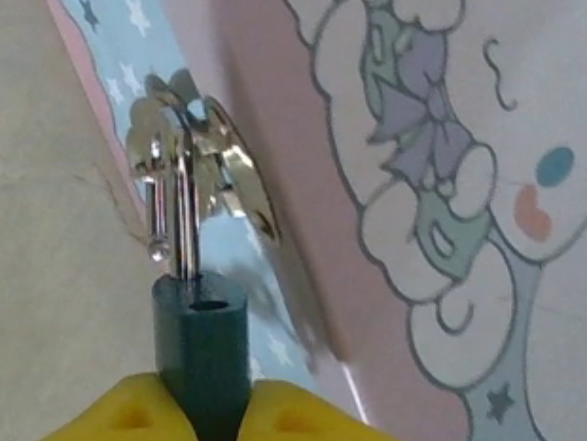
Tell me whether the point at <341, 207> is closer to the camera than the point at <6, 8>. Answer in JSON. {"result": true}
Depth comparison between the point at <36, 190> and the point at <421, 76>: which is farther? Answer in JSON. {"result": "point at <36, 190>"}
Looking at this photo, what's the depth of the point at <383, 169> in centimetres? Answer in JSON. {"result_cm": 10.1}
Range to the point at <186, 139> in centimetres? Answer in JSON. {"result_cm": 9.4}
Estimate how far the point at <421, 76> lies from the point at <6, 8> in the physical scene. Answer in centimetres. Answer in JSON. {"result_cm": 8.6}
Estimate depth: the point at <178, 42>. Answer in centimetres. Answer in JSON. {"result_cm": 9.4}
Now find how far the point at <341, 207> is from the point at <383, 169>. Answer in centimetres. Answer in JSON. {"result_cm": 0.8}
